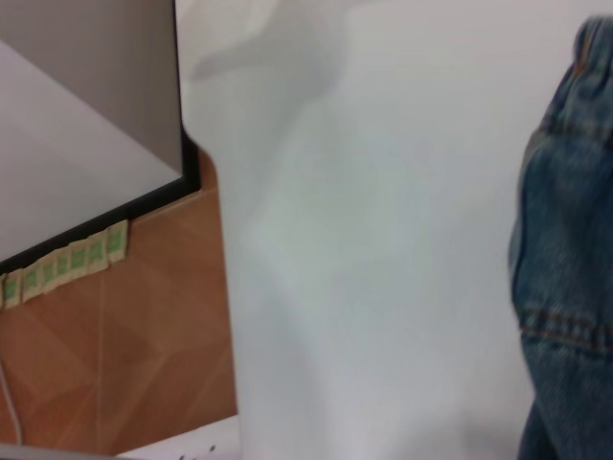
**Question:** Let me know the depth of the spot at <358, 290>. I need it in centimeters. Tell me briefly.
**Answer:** I'd say 29.5 centimeters.

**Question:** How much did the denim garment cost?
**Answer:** The photo doesn't show what the garment cost, so I can't tell.

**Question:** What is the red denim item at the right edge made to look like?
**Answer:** The denim is blue, not red.

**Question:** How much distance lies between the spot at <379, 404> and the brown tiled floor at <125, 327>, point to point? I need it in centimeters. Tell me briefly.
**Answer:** About 114.9 centimeters, straight-line.

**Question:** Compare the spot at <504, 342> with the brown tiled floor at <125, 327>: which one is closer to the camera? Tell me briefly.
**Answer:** The spot at <504, 342> sits closer.

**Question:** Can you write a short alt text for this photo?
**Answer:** Blue denim clothing lies on a smooth white surface above a brown tiled floor.

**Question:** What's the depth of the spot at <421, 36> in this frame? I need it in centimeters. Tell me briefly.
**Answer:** That's 33.3 centimeters.

